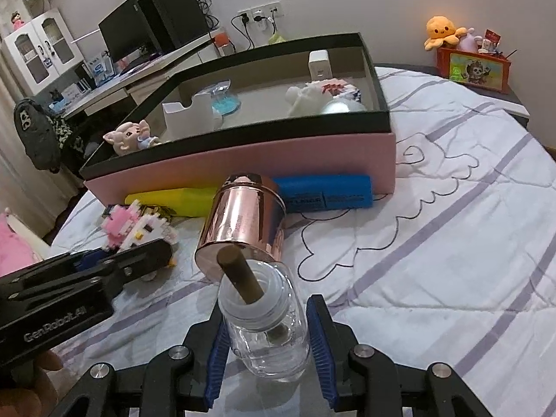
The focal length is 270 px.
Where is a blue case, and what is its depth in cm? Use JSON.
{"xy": [326, 198], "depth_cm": 16.1}
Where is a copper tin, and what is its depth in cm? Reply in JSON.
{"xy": [244, 220], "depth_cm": 13.7}
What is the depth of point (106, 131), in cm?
158.8
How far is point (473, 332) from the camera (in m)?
0.094
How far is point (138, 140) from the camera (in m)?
0.247
